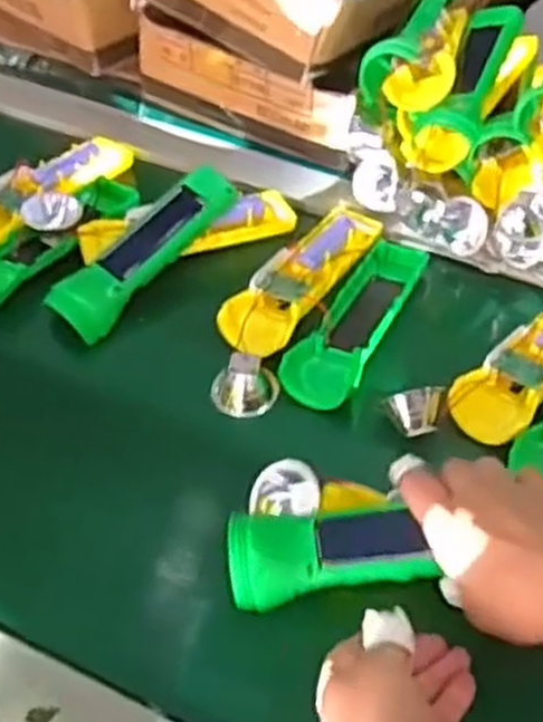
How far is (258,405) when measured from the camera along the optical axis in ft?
1.92

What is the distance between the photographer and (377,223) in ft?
2.22

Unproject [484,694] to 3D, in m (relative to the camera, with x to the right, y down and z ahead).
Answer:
(0.131, 0.205, 0.539)

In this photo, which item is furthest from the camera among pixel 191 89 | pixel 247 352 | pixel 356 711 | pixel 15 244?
pixel 191 89

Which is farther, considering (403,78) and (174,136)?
(174,136)

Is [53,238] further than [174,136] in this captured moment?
No

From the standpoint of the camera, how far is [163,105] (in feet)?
2.62

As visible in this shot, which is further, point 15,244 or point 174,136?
point 174,136

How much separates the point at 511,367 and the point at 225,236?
9.46 inches

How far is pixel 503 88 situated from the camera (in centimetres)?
66.6

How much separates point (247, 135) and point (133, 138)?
10.2 centimetres

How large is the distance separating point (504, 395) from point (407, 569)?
153 millimetres

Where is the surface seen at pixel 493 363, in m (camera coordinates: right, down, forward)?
(0.145, 0.001, 0.573)

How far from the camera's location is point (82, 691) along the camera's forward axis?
1.471 feet

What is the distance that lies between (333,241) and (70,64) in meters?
0.35

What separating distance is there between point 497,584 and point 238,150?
47.8 cm

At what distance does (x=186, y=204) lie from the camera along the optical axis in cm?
68.3

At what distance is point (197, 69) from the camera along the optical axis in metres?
0.73

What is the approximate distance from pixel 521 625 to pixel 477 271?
347 mm

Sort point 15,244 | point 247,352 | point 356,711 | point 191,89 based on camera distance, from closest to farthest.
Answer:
point 356,711 < point 247,352 < point 15,244 < point 191,89

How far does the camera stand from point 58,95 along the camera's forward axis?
2.643 ft

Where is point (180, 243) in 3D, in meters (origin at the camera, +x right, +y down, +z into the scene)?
(-0.066, -0.086, 0.644)

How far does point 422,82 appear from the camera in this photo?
0.65 metres
